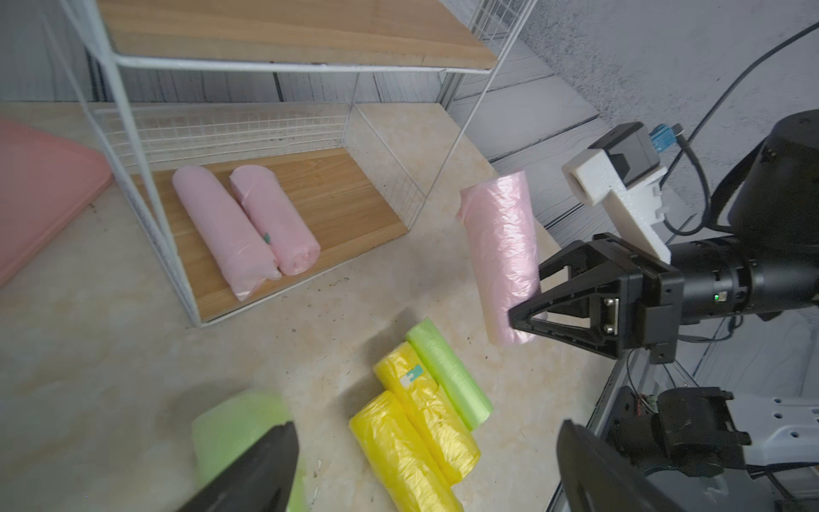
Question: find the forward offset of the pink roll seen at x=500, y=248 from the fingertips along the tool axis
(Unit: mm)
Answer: 136 mm.

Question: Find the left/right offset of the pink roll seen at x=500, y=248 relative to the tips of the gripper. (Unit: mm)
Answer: Right: 60 mm.

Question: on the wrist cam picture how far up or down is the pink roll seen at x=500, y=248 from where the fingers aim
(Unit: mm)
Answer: Up: 5 mm.

